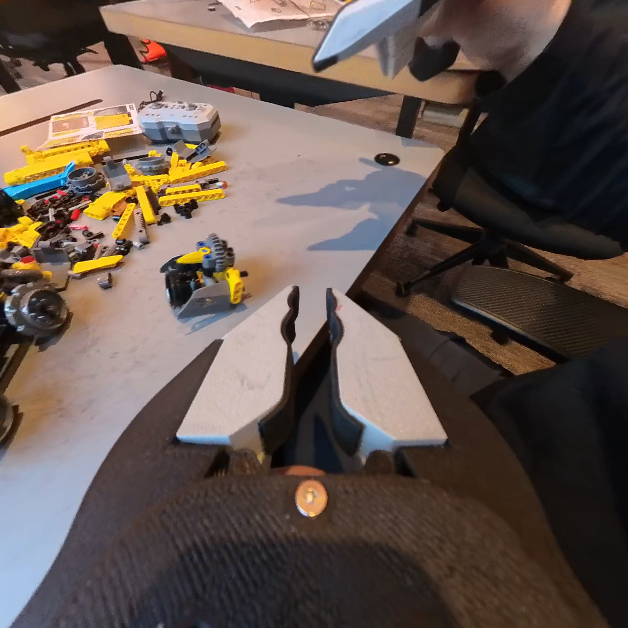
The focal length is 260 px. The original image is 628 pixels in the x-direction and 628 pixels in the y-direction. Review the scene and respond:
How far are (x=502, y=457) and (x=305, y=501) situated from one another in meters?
0.05

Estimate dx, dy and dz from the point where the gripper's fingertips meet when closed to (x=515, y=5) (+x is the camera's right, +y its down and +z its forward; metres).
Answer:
(0.132, -0.186, 0.019)

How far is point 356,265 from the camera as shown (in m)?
0.25

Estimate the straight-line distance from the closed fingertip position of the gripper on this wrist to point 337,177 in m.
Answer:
0.24

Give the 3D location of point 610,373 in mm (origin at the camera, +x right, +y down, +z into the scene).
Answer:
(181, 36, 161)

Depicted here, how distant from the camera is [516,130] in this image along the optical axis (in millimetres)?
253

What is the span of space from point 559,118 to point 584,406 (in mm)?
233

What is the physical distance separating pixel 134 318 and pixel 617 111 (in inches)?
16.31

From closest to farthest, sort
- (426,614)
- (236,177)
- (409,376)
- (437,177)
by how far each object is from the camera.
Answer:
(426,614) → (409,376) → (236,177) → (437,177)

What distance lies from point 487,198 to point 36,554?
94.9 centimetres

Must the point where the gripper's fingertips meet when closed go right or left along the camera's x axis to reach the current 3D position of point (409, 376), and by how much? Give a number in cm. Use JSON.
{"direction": "right", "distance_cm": 2.9}

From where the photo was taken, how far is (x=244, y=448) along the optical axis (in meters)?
0.07

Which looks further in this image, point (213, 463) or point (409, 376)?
point (409, 376)

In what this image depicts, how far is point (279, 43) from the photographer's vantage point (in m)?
0.40

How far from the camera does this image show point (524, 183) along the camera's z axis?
64.9 cm

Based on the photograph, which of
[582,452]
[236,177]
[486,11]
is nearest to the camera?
[582,452]

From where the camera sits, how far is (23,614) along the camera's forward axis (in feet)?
0.13

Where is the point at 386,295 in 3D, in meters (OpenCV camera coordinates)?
(0.302, -0.076, 1.105)

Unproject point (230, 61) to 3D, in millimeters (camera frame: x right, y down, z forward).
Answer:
(-153, -463, 482)

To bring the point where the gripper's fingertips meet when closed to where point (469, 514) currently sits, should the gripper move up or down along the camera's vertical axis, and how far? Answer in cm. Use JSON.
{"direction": "down", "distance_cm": 5.1}

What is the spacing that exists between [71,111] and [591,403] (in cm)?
76.3

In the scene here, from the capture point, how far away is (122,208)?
0.972ft

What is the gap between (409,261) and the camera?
47.44 inches

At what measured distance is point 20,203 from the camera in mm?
296

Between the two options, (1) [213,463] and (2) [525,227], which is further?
(2) [525,227]

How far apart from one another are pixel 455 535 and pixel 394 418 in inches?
1.03
